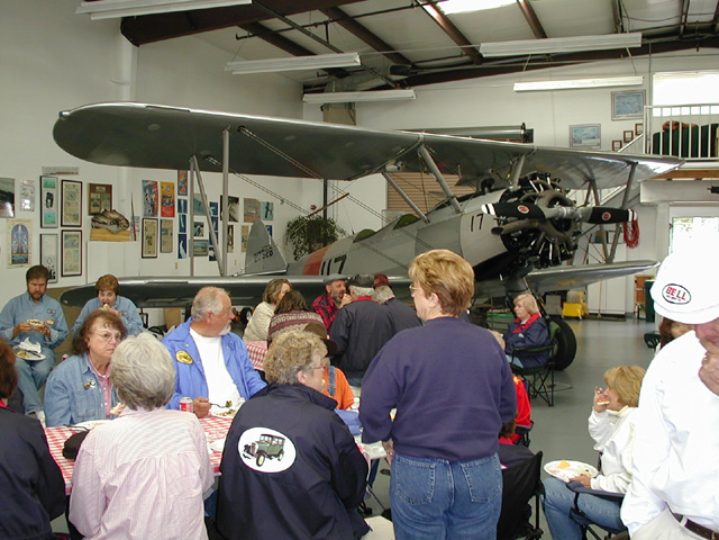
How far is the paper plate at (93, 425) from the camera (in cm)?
261.9
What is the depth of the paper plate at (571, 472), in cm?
283.0
